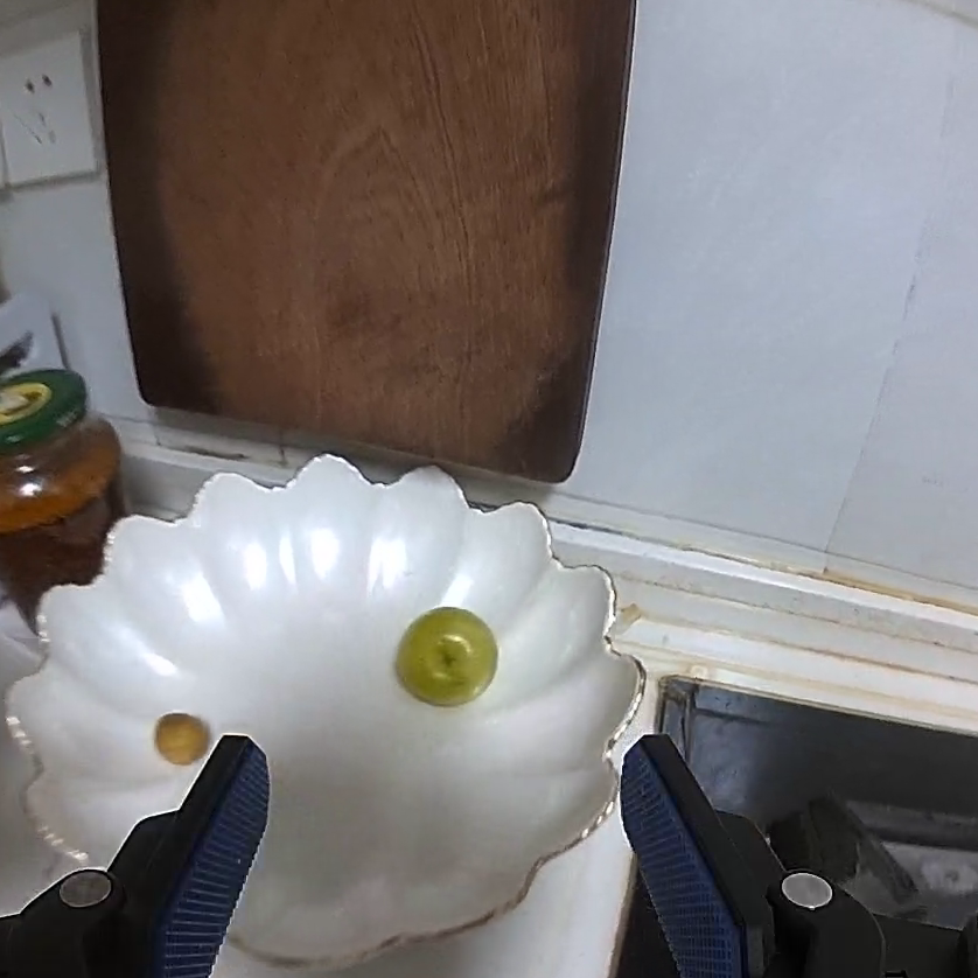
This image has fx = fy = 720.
the small fruit near (444, 658) measured width = 48 millimeters
